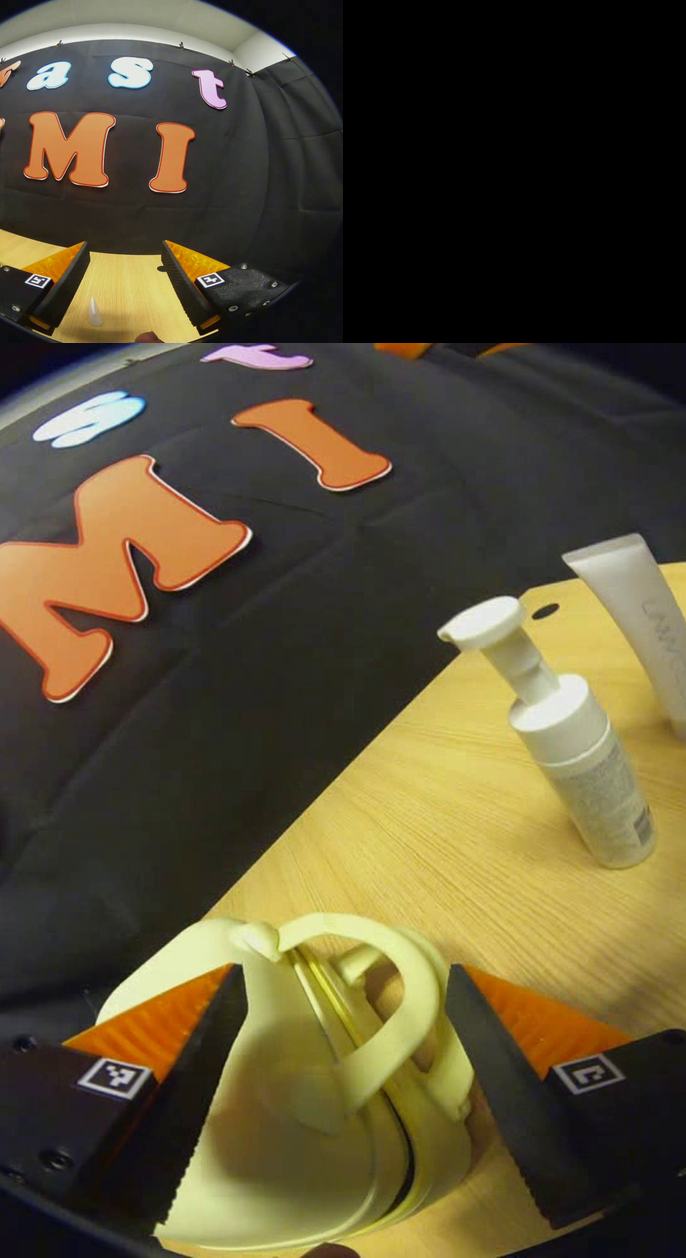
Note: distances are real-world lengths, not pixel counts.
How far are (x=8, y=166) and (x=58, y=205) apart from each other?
0.30 meters

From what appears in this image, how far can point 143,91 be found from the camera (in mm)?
534

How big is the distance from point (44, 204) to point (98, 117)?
1.483 ft

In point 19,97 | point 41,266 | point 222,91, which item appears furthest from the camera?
point 222,91

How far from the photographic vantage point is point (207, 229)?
0.67 metres

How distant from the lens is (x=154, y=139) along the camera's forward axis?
1.818 feet

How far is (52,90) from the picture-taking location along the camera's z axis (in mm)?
415

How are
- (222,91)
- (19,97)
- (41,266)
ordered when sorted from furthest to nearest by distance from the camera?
1. (222,91)
2. (19,97)
3. (41,266)

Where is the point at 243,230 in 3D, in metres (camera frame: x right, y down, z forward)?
(0.433, 0.350, 0.734)

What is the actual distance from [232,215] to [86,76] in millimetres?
987

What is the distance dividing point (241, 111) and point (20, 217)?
3.931 feet

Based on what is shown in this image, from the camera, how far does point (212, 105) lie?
2.039 ft

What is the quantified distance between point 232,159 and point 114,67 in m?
0.70

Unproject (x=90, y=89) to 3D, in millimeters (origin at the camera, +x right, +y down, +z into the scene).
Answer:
(-295, -386, 471)

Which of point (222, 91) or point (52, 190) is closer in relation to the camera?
point (52, 190)

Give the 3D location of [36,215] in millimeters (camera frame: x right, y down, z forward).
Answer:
(-535, 216, 420)

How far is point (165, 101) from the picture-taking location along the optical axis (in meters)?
0.56

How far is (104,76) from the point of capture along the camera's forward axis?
489 millimetres

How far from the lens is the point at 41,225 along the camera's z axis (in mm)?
431

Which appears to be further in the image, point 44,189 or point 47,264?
point 44,189

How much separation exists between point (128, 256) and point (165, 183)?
41.9 cm

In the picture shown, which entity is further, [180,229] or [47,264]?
[180,229]

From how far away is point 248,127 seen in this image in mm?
671
